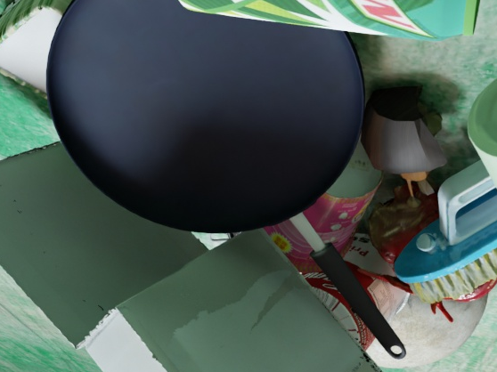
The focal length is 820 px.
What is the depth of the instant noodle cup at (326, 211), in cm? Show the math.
Edge pixels: (287, 257), (381, 171)
Real size ≈ 9.9 cm
Size in pixels = sqrt((381 - 287)^2 + (257 - 171)^2) = 127 px
Depth = focal length * real size / size in pixels = 820 * 9.9 / 127 = 63.9 cm
